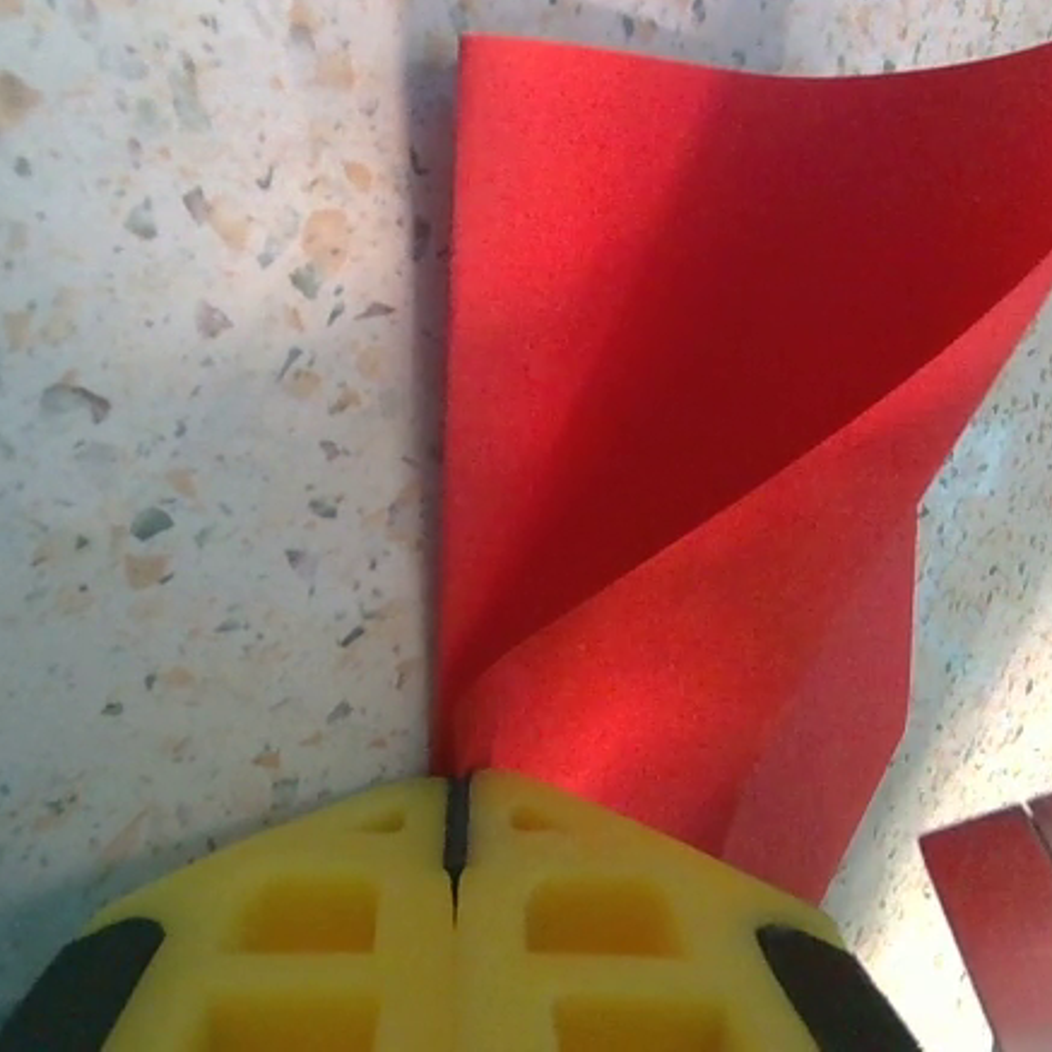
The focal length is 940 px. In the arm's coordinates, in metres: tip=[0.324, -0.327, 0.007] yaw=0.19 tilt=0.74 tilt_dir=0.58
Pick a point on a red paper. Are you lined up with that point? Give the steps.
Red paper: at (745, 294)
Going straight down, the gripper lands at: (444, 809)
Offset right in the image ≈ 0.031 m
Offset up in the image ≈ 0.050 m
Image right, in the arm's axes = (cos(yaw), sin(yaw)) = (cos(0.19), sin(0.19)) = (0.982, 0.189)
Image up, in the arm's axes = (-sin(yaw), cos(yaw)) = (-0.189, 0.982)
Move = offset right × image right + offset up × image up = 0.031 × (0.982, 0.189) + 0.050 × (-0.189, 0.982) = (0.021, 0.055) m
Target = tip + move = (0.324, -0.327) + (0.021, 0.055) = (0.345, -0.272) m
Length of the move = √(0.021² + 0.055²) = 0.059 m
Lined up (within 0.02 m)? 0.059 ≥ 0.02, so no
